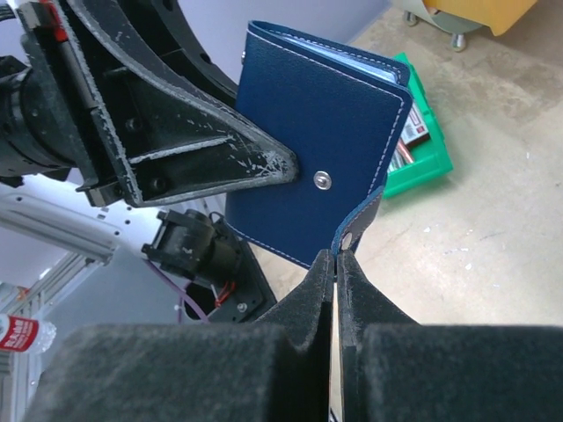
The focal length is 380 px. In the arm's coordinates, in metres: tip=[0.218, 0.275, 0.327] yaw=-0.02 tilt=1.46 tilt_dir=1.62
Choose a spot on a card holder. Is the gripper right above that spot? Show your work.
Card holder: pixel (323, 96)
Where the gripper would land: (486, 372)
Offset right in the image ~ 0.009 m (measured in the arm's xy plane; from this camera angle, the point appears left of the landing spot)
Offset up in the image ~ 0.058 m
Image right, in the arm's axes = (cos(yaw), sin(yaw)) = (cos(-0.02), sin(-0.02)) = (1.000, -0.020)
Image up, in the arm's axes = (-sin(yaw), cos(yaw)) = (0.020, 1.000)
Move = offset right * image right + offset up * image up = 0.009 * (1.000, -0.020) + 0.058 * (0.020, 1.000) = (0.010, 0.058) m
Goal = tip + move = (0.218, 0.275) + (0.010, 0.058) = (0.228, 0.333) m
Length of the move = sqrt(0.010**2 + 0.058**2) = 0.059 m
Lined up (within 0.02 m)? 0.059 >= 0.02, so no
